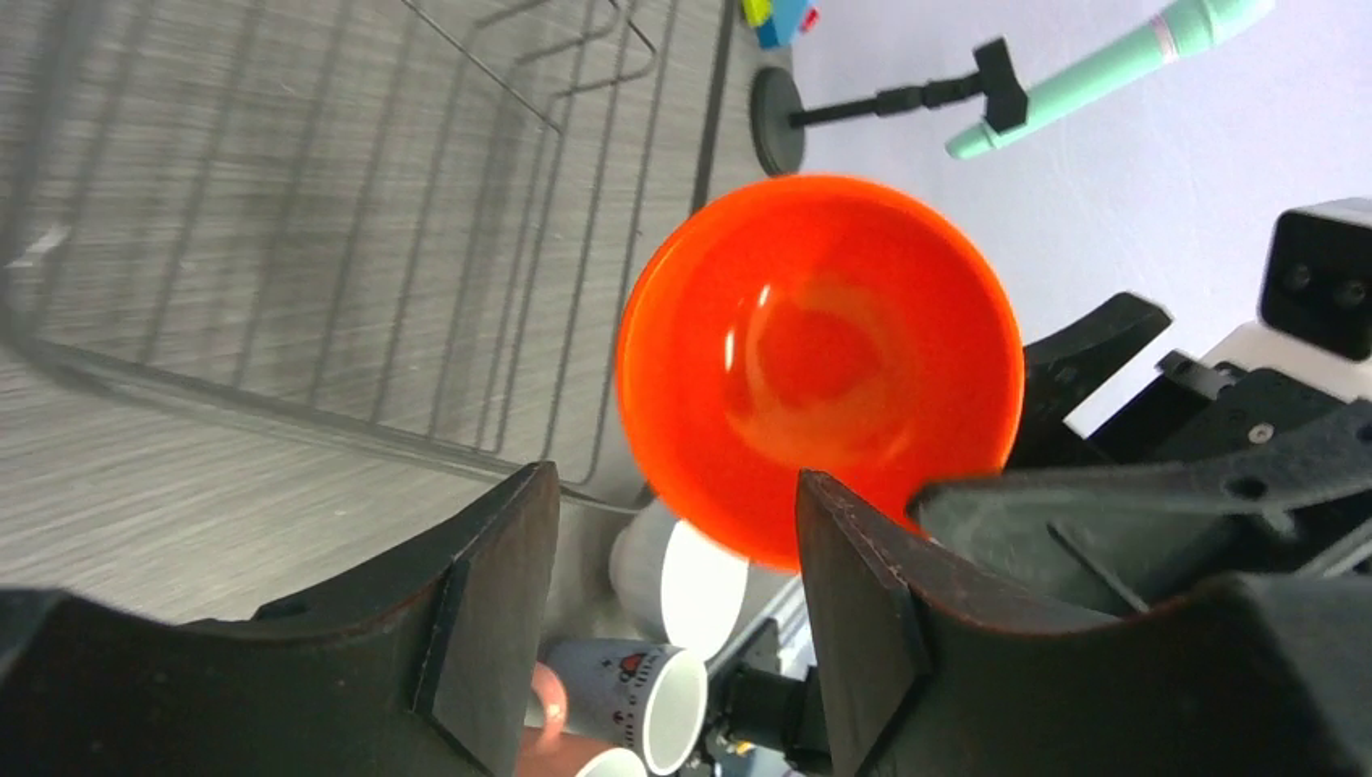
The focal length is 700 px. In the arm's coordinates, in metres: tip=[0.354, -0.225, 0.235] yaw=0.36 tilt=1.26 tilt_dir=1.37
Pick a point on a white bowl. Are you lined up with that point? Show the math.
White bowl: pixel (678, 578)
Going straight down, the gripper lands at: (183, 458)
Gap right in the image ≈ 0.263 m
Gap up in the image ≈ -0.084 m
Image right, in the arm's axes = (cos(yaw), sin(yaw)) = (cos(0.36), sin(0.36)) = (0.936, 0.352)
Image up, in the arm's axes = (-sin(yaw), cos(yaw)) = (-0.352, 0.936)
Move = gap right · image right + gap up · image up = 0.263 · (0.936, 0.352) + (-0.084) · (-0.352, 0.936) = (0.276, 0.014) m
New position = tip + move = (0.354, -0.225) + (0.276, 0.014) = (0.630, -0.211) m
Distance to move = √(0.276² + 0.014²) = 0.276 m
Lined up (within 0.02 m)? 0.276 ≥ 0.02, so no
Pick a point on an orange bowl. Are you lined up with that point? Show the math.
Orange bowl: pixel (821, 355)
Going straight down, the gripper lands at: (183, 458)
Gap right in the image ≈ 0.078 m
Gap up in the image ≈ 0.034 m
Image right, in the arm's axes = (cos(yaw), sin(yaw)) = (cos(0.36), sin(0.36)) = (0.936, 0.352)
Image up, in the arm's axes = (-sin(yaw), cos(yaw)) = (-0.352, 0.936)
Move = gap right · image right + gap up · image up = 0.078 · (0.936, 0.352) + 0.034 · (-0.352, 0.936) = (0.061, 0.059) m
New position = tip + move = (0.354, -0.225) + (0.061, 0.059) = (0.415, -0.166) m
Distance to move = √(0.061² + 0.059²) = 0.085 m
Lined up (within 0.02 m)? 0.085 ≥ 0.02, so no
